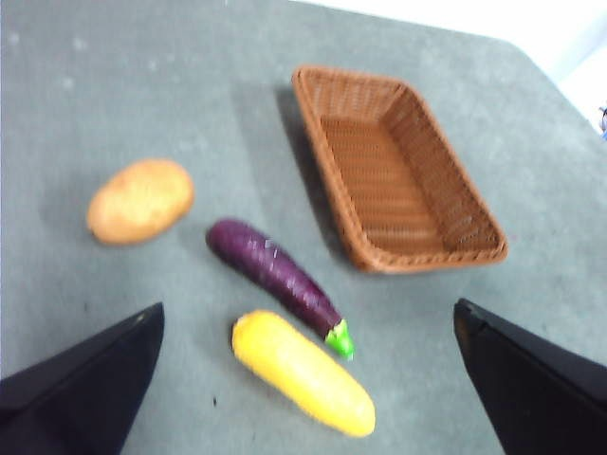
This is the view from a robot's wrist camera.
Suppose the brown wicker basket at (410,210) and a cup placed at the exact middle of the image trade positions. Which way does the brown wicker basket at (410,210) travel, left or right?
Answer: Left
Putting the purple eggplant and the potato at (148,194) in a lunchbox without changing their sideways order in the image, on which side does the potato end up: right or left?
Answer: Left
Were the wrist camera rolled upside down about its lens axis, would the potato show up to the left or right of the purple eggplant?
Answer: Right
